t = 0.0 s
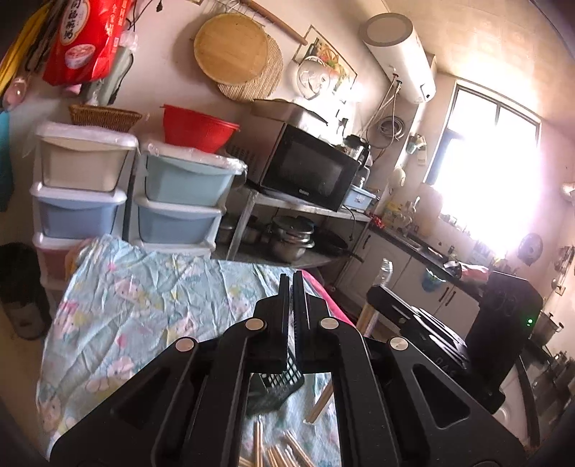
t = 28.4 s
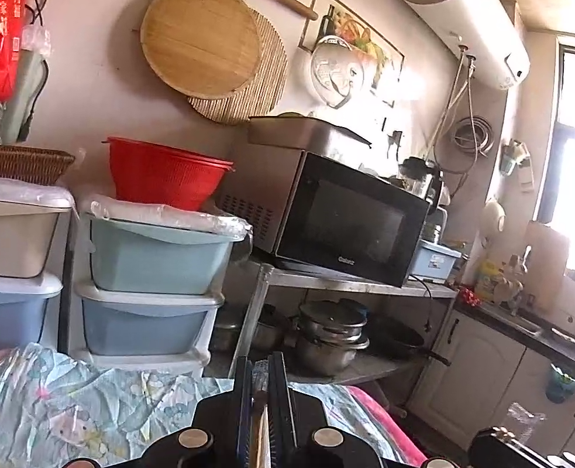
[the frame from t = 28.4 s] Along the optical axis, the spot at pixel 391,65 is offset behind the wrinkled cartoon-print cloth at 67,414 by 3 feet.
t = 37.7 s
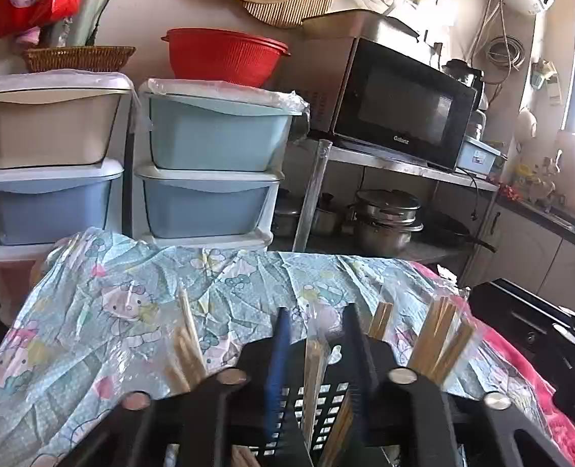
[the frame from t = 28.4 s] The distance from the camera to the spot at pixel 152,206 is 2 feet.
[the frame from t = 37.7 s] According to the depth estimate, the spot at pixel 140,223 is 2 feet from the camera.
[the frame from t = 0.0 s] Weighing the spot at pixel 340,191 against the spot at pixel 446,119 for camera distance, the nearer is the spot at pixel 340,191.
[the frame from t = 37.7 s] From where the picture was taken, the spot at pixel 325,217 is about 4 feet away.
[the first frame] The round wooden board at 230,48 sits 2 feet from the camera.
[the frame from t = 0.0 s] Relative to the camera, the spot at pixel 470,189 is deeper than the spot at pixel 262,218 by 1 foot.
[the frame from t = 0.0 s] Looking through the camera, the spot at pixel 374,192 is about 5 feet away.
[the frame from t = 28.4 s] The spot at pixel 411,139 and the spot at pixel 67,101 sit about 5 feet from each other.
